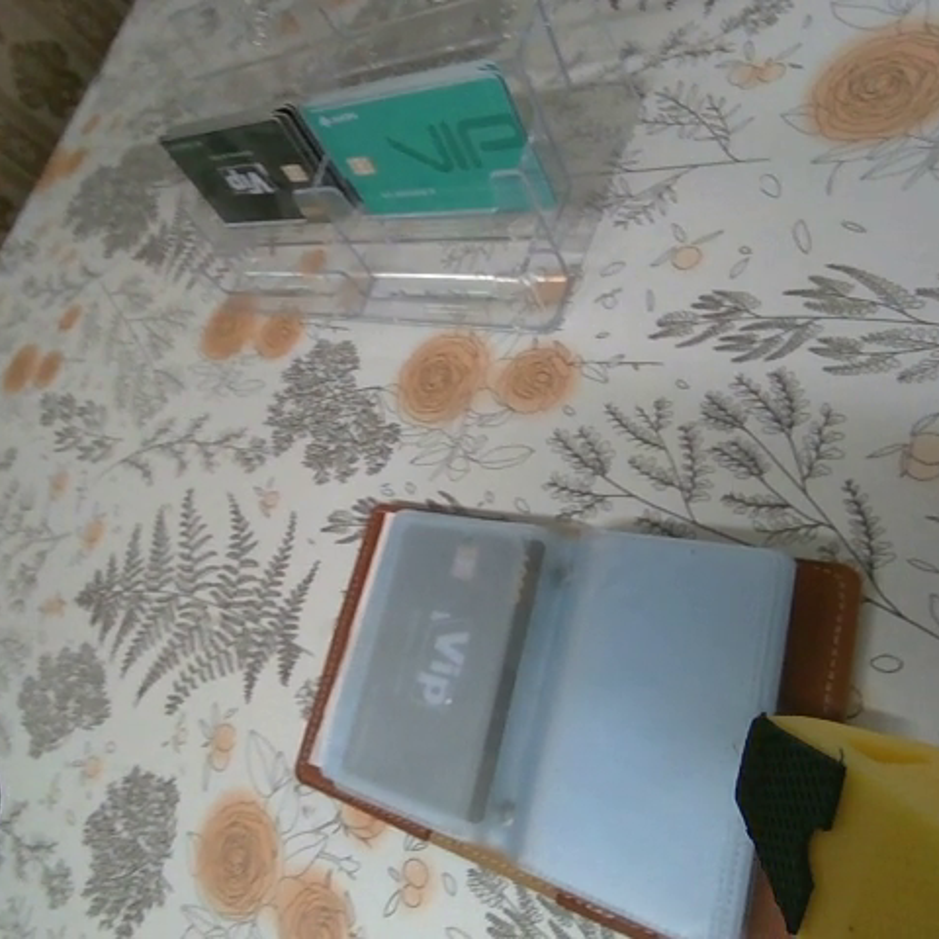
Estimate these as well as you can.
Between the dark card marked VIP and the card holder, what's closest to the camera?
card holder
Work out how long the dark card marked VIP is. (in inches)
3.2
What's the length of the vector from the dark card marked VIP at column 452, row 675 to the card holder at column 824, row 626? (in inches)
4.1
